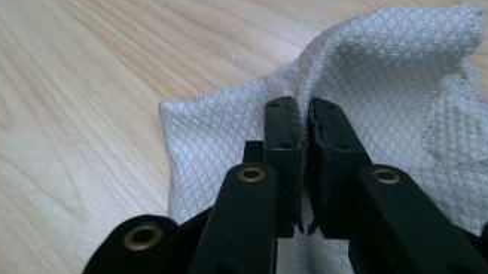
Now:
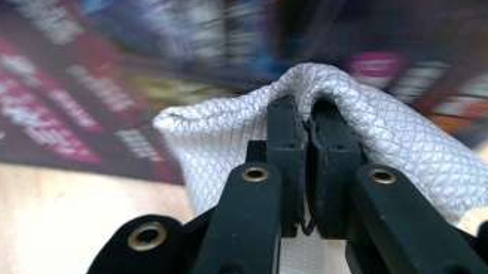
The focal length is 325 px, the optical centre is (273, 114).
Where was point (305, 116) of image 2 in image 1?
moved
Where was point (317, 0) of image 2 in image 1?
out of view
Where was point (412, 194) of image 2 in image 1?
on the gripper
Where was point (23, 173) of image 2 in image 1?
out of view
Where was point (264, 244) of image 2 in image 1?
on the gripper
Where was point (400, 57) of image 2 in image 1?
out of view
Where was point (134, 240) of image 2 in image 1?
on the gripper
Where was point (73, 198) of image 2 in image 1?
out of view
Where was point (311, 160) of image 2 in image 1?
on the gripper
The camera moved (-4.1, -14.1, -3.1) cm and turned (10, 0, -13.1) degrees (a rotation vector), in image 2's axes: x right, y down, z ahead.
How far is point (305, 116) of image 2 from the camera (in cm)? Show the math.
Match in image 1: it moved, so can't triangulate
Estimated depth ≈ 9.4 cm
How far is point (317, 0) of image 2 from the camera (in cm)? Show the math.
Match in image 1: out of view, so can't triangulate
Estimated depth ≈ 8.6 cm
